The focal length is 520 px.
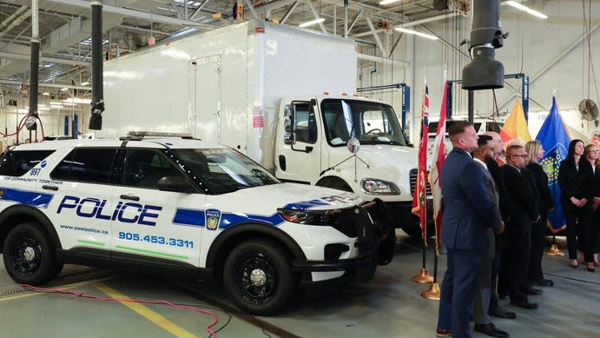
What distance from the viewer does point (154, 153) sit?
5.51m

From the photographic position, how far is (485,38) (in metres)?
4.91

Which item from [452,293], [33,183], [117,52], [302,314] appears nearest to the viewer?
[452,293]

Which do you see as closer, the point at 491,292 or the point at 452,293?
the point at 452,293

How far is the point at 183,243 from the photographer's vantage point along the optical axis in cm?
503

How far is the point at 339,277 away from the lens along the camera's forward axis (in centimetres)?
477

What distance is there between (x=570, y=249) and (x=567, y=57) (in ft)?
49.6

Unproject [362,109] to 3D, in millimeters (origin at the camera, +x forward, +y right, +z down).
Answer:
(8100, 969, -914)

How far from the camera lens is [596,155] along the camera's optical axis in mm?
6989

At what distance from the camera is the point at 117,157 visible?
562 cm

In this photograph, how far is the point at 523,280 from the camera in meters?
5.47

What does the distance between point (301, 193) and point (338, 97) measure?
297 cm

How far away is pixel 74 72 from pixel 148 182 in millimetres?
31844

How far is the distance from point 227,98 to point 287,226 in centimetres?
412

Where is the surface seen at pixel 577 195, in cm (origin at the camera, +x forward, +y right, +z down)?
(684, 366, 36)

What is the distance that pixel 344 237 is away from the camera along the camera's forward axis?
4.80m

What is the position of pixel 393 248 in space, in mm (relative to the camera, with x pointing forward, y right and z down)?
(5706, 1025, 863)

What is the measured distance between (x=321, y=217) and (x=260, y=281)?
2.71ft

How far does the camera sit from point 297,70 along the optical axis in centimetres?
836

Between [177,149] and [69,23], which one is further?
[69,23]

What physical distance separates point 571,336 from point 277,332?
2.54 meters

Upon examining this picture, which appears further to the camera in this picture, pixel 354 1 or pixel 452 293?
pixel 354 1

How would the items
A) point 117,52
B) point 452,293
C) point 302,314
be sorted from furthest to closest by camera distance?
1. point 117,52
2. point 302,314
3. point 452,293
